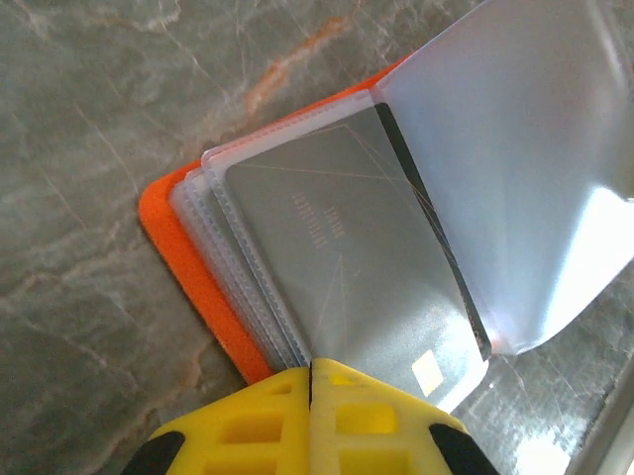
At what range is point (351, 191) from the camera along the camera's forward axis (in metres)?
0.107

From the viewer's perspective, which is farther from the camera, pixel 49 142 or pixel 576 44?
pixel 576 44

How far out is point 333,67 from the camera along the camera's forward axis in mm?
126

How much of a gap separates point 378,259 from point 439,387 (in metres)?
0.042

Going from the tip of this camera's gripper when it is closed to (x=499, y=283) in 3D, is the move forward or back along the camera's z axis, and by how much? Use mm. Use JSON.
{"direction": "forward", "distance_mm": 24}

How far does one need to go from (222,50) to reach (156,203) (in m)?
0.048

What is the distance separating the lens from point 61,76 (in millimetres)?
85

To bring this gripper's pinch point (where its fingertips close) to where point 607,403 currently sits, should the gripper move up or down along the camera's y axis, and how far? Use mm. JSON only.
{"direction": "down", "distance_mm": 42}

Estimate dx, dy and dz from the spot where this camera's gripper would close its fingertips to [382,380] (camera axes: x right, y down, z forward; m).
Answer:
(0.018, 0.003, 0.010)

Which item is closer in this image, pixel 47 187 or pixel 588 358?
pixel 47 187

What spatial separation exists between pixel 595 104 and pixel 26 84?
142 millimetres

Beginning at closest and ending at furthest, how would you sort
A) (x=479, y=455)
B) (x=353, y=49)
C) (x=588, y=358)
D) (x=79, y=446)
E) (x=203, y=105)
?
(x=479, y=455), (x=79, y=446), (x=203, y=105), (x=353, y=49), (x=588, y=358)

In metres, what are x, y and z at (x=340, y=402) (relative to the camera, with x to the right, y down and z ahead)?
(0.005, 0.030, 0.071)

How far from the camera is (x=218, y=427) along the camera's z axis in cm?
6.6

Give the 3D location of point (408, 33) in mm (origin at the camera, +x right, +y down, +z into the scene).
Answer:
(37, -79, 149)

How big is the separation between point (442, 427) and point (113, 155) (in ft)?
0.284

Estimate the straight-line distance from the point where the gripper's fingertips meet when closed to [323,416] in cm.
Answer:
2.8

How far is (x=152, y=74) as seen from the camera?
96 mm

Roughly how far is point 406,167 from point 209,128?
0.058 metres

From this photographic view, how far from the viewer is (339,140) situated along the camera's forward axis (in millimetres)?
108

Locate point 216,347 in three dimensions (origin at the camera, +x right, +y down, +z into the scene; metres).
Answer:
(-0.023, 0.026, 0.093)

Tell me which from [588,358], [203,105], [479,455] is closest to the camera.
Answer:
[479,455]

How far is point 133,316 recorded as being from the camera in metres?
0.085

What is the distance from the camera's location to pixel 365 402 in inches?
2.80

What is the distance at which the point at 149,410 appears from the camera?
0.084 meters

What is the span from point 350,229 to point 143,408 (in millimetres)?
64

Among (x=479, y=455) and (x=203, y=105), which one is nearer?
(x=479, y=455)
